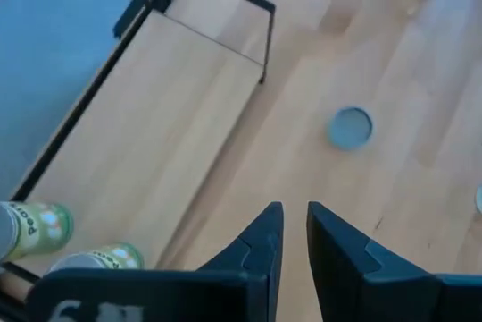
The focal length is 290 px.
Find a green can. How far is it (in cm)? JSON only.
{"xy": [118, 256], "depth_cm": 33.4}
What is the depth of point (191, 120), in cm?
42.2
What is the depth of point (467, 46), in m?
0.524
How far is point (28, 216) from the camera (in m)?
0.314
